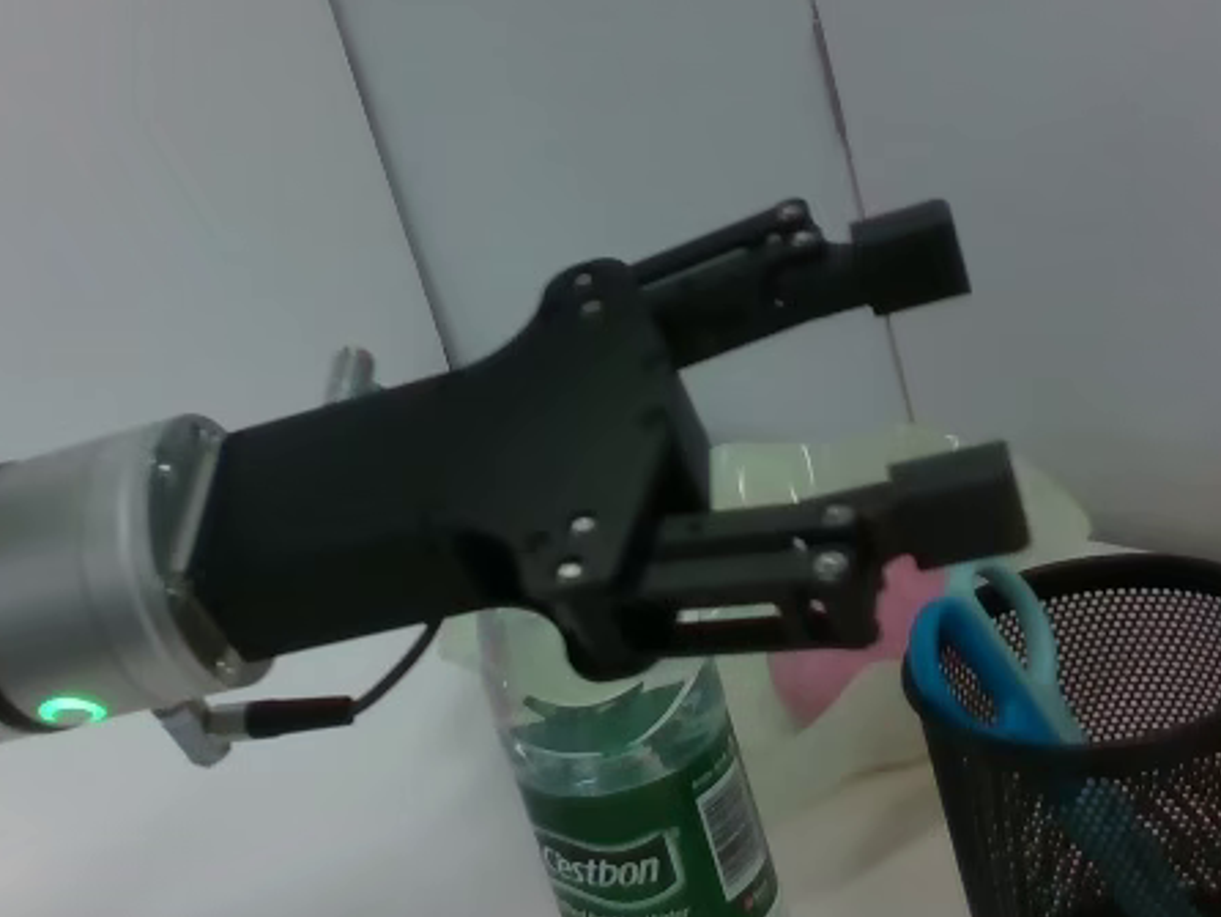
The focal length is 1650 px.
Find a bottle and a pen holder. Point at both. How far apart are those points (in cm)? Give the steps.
Bottle: at (631, 778), depth: about 41.4 cm
Pen holder: at (1164, 641), depth: about 39.7 cm
Gap across the image: about 12.9 cm
Depth gap = 41.4 - 39.7 = 1.7 cm
Total distance = sqrt(gap across the image^2 + depth gap^2) = sqrt(12.9^2 + 1.7^2) = 13.0 cm
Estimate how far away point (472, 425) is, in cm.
31.6
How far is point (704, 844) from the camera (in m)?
0.42
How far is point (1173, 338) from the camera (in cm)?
56.8
